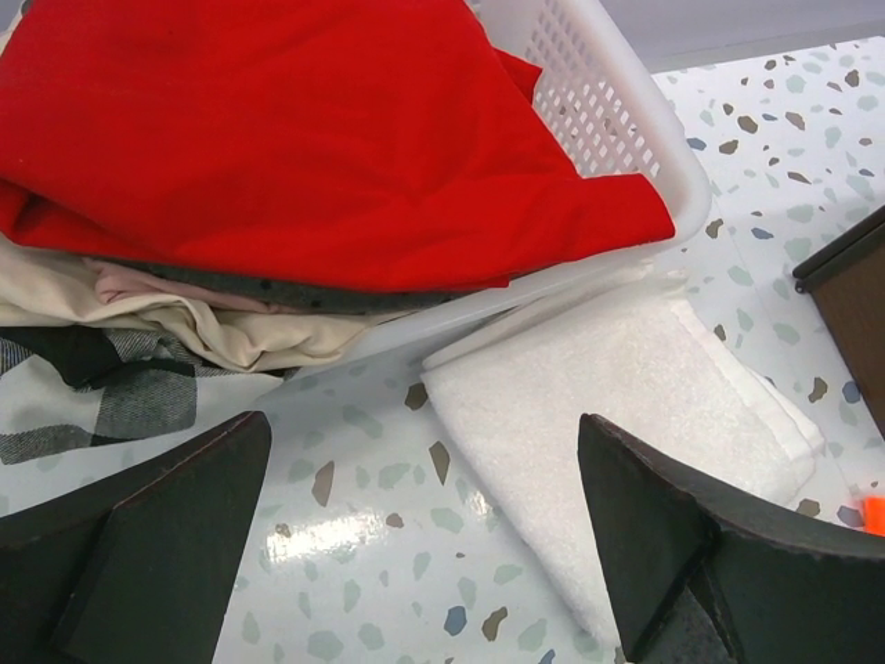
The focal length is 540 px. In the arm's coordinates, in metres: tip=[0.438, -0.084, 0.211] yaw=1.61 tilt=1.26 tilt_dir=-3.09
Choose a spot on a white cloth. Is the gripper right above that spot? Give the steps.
White cloth: at (625, 353)
Spot straight below the gripper: (447, 507)
Error right in the image ≈ 0.109 m
Error up in the image ≈ 0.085 m
Image right, in the arm's axes = (cos(yaw), sin(yaw)) = (cos(1.61), sin(1.61)) = (-0.039, 0.999)
Image up, in the arm's axes = (-sin(yaw), cos(yaw)) = (-0.999, -0.039)
Move = error right * image right + error up * image up = 0.109 * (-0.039, 0.999) + 0.085 * (-0.999, -0.039) = (-0.089, 0.106) m
Target = tip + move = (0.438, -0.084) + (-0.089, 0.106) = (0.349, 0.022) m
Distance to move = sqrt((-0.089)^2 + 0.106^2) = 0.138 m
Lined up (within 0.02 m)? 0.138 >= 0.02, so no
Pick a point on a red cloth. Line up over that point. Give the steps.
Red cloth: at (346, 144)
Spot straight below the gripper: (447, 507)
Error right in the image ≈ -0.048 m
Error up in the image ≈ 0.164 m
Image right, in the arm's axes = (cos(yaw), sin(yaw)) = (cos(1.61), sin(1.61)) = (-0.039, 0.999)
Image up, in the arm's axes = (-sin(yaw), cos(yaw)) = (-0.999, -0.039)
Move = error right * image right + error up * image up = -0.048 * (-0.039, 0.999) + 0.164 * (-0.999, -0.039) = (-0.162, -0.054) m
Target = tip + move = (0.438, -0.084) + (-0.162, -0.054) = (0.276, -0.138) m
Distance to move = sqrt((-0.162)^2 + (-0.054)^2) = 0.171 m
Lined up to begin with (within 0.02 m)? 0.171 >= 0.02, so no
